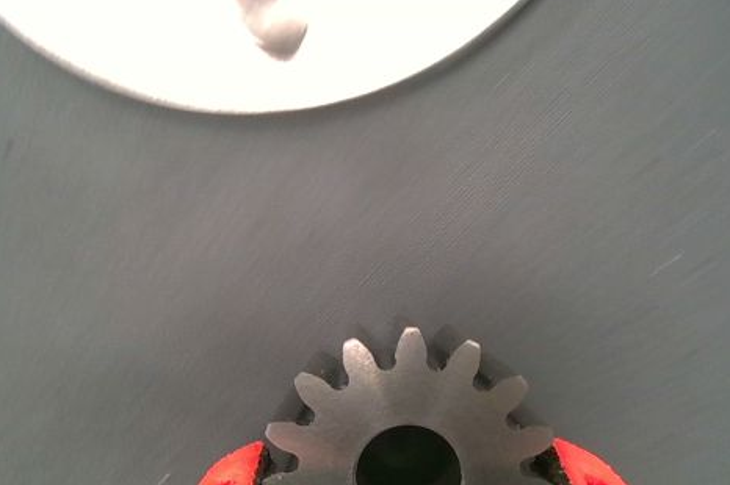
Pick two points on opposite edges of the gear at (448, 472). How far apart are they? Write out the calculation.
Physical size ≈ 3.3 cm
Edges: (297, 467), (532, 475)
Size in the image = √((532 − 297)² + (475 − 467)²) = 235 px
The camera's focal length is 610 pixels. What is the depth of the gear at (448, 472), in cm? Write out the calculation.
Depth = focal length × physical size ÷ size in the image = 610 × 3.3 ÷ 235 = 8.6 cm
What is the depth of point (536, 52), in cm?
11.4
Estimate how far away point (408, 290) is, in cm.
11.6
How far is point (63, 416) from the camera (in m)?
0.119
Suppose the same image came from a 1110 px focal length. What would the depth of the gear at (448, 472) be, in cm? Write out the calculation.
Depth = focal length × physical size ÷ size in the image = 1110 × 3.3 ÷ 235 = 15.6 cm
